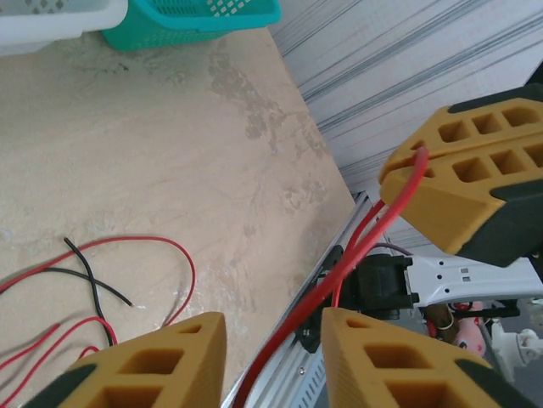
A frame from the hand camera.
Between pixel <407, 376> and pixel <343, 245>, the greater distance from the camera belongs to pixel <343, 245>.
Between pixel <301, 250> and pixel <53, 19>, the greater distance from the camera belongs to pixel <301, 250>.
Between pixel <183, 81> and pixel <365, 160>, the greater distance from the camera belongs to pixel <365, 160>.
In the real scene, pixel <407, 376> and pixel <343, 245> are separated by 0.592m, point to point.
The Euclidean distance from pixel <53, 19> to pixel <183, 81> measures 0.227m.
